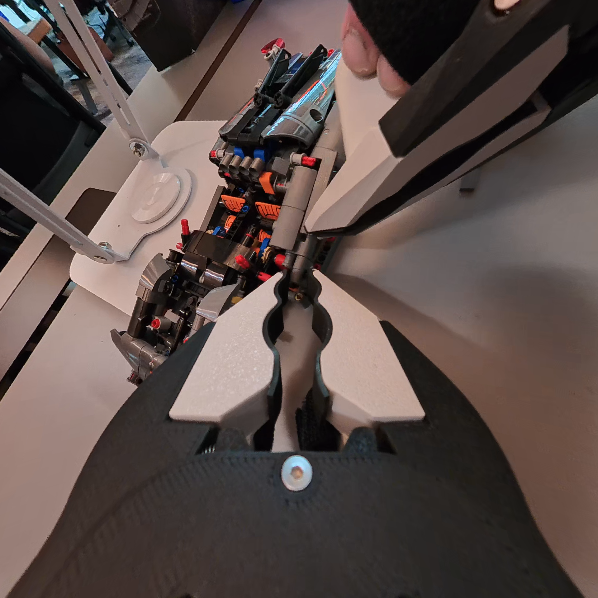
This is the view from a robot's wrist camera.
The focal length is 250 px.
Not the pixel distance, the real one: how far is the grey beam seen at (299, 255) from the partly built Lego car seen at (246, 200) in centimeters? No need to be exact.
6 cm
The partly built Lego car seen at (246, 200) closer than 30 cm to the lens?
yes
I want to know how far the point at (571, 505) is from the white table seen at (453, 307). (Unit: centimeters) No need to be exact.
9 cm
How long would a straight line from the point at (65, 64) to the point at (44, 320) be in centimeters? No need to be exact.
478 cm
